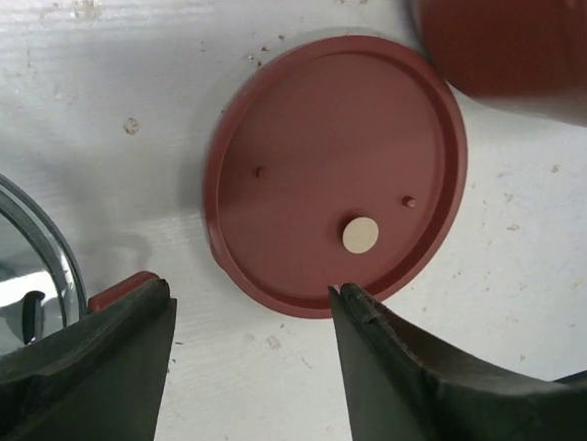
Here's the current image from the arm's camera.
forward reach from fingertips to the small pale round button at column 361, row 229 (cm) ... 7
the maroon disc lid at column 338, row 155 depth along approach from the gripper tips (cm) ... 9
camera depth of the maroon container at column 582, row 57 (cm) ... 13
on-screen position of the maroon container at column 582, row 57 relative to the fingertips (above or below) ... above
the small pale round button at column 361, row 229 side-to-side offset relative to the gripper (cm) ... 5 right
